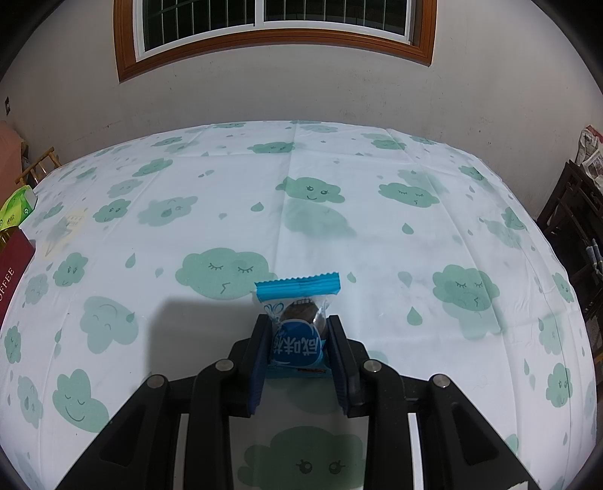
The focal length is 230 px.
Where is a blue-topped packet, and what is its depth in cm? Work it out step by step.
Pixel: (296, 303)
Edge pixels: (296, 277), (309, 376)
Size in the image = sqrt((309 - 296)^2 + (376 - 277)^2) = 100 px
Real size: about 4.9 cm
Depth = focal length * real size / size in the image = 230 * 4.9 / 100 = 11.3 cm
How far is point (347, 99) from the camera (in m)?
0.827
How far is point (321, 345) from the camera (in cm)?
9.7
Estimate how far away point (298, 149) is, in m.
0.285
